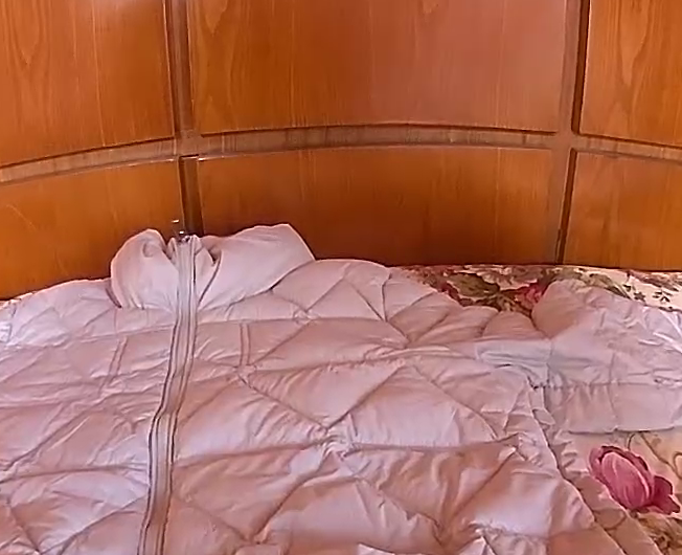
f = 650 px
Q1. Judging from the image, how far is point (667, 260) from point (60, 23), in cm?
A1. 75.1 cm or so.

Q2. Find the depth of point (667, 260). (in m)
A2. Point (667, 260) sits about 0.760 m away.

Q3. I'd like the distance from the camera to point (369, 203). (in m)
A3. The depth is 0.703 m.

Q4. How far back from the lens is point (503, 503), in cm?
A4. Roughly 30.9 cm.

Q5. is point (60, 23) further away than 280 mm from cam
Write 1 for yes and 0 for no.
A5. 1

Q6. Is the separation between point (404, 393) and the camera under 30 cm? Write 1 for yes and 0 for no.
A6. 0

